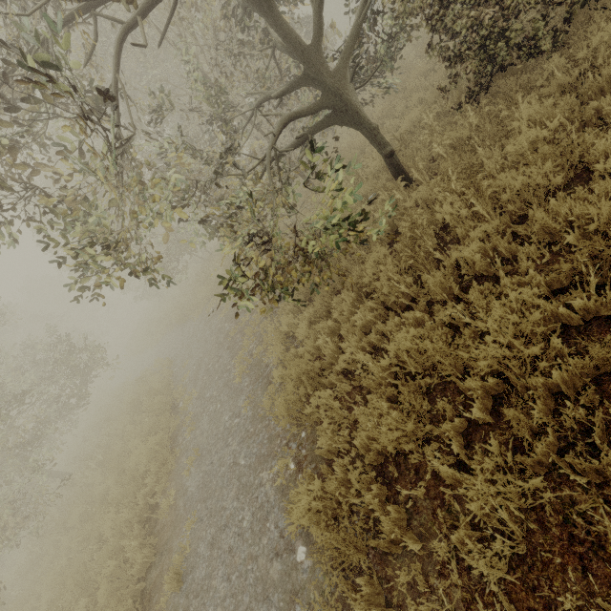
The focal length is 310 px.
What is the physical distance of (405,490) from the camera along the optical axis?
3.10 m

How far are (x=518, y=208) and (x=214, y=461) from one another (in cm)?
670

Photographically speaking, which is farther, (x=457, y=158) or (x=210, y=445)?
(x=210, y=445)

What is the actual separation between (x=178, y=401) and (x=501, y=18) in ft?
36.9

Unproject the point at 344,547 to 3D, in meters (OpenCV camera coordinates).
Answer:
(0.37, 2.32, 2.93)

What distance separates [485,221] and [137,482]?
30.3ft

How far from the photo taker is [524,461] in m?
2.32

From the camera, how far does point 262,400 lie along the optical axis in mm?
5773

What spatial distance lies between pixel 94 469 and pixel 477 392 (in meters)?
13.3

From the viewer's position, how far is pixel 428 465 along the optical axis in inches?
121

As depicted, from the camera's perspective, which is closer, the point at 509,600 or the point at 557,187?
the point at 509,600

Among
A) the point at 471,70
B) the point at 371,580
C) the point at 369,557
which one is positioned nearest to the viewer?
the point at 371,580

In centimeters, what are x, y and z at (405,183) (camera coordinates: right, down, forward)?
(195, -238, 596)

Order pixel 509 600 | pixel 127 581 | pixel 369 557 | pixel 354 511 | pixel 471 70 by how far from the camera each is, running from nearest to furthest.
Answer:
pixel 509 600 → pixel 369 557 → pixel 354 511 → pixel 471 70 → pixel 127 581

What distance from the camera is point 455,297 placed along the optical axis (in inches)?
158

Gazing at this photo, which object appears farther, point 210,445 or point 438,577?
point 210,445

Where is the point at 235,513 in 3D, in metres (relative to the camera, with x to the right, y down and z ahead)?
(-1.10, 3.26, 4.80)

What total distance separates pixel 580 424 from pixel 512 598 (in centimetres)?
136

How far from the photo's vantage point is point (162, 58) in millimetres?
11719

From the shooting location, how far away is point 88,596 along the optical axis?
620cm

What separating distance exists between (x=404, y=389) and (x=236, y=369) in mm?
5008

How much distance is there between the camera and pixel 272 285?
14.4ft

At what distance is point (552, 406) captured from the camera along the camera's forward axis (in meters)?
2.58
